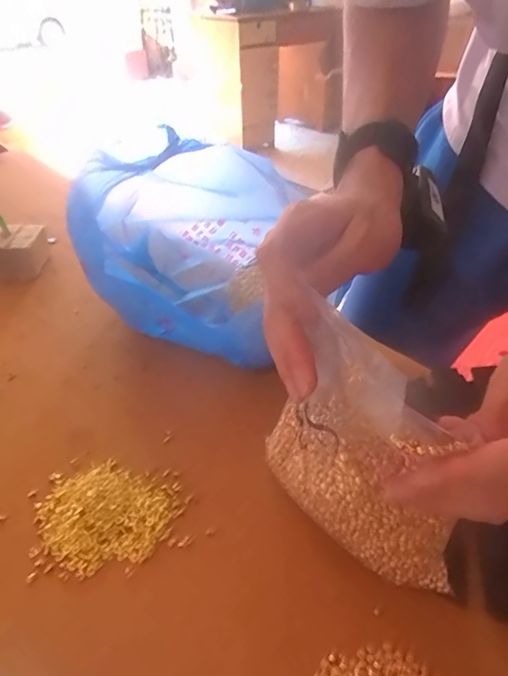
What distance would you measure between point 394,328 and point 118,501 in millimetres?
366

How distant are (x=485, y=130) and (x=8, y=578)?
512 millimetres

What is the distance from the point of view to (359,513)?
0.815ft

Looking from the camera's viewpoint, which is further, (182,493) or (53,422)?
(53,422)

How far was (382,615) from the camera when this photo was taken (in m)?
0.268

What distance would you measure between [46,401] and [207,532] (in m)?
0.190

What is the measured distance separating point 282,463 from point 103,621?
0.437 ft

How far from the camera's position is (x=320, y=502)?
10.35 inches

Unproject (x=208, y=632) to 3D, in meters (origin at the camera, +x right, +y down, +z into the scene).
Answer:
(-0.025, 0.159, 0.259)

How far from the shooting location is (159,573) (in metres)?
0.284

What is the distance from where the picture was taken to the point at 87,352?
46.4cm

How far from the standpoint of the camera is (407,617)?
0.268m

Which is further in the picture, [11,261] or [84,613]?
[11,261]

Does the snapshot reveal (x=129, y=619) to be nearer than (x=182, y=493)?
Yes

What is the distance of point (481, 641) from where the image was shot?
25.8 cm

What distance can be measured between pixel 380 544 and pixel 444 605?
0.061 meters

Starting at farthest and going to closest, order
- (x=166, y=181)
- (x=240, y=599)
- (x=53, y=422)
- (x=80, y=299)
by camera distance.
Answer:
1. (x=80, y=299)
2. (x=166, y=181)
3. (x=53, y=422)
4. (x=240, y=599)

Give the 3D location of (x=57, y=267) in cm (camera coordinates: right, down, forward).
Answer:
(-24.6, -8.8, 60.1)

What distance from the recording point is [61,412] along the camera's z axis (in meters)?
0.396

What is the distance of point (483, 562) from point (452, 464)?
0.134 metres

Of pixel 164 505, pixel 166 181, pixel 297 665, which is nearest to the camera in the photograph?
pixel 297 665

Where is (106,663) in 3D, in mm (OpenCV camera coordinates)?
(-76, 168, 247)

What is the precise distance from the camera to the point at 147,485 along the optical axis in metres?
0.334
